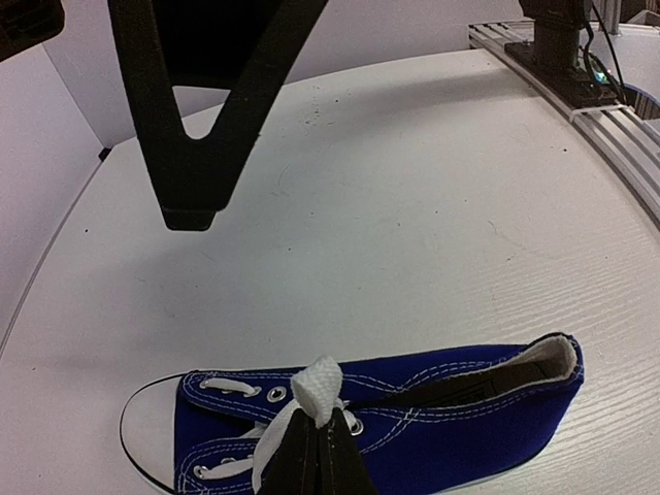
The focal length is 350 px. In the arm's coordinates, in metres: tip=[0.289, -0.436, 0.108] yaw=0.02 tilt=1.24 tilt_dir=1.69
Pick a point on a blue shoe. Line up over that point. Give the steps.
Blue shoe: at (448, 418)
Spot straight below the gripper: (322, 419)
Error right in the image ~ 0.040 m
Error up in the image ~ 0.010 m
Image right, in the arm's axes = (cos(yaw), sin(yaw)) = (cos(0.02), sin(0.02)) = (1.000, 0.020)
Image up, in the arm's axes = (-sin(yaw), cos(yaw)) = (-0.020, 1.000)
Move = error right * image right + error up * image up = 0.040 * (1.000, 0.020) + 0.010 * (-0.020, 1.000) = (0.040, 0.011) m
Target = tip + move = (0.289, -0.436) + (0.040, 0.011) = (0.329, -0.425) m
Distance to move = sqrt(0.040**2 + 0.011**2) = 0.041 m
Lined up already (within 0.02 m)? 0.041 >= 0.02, so no
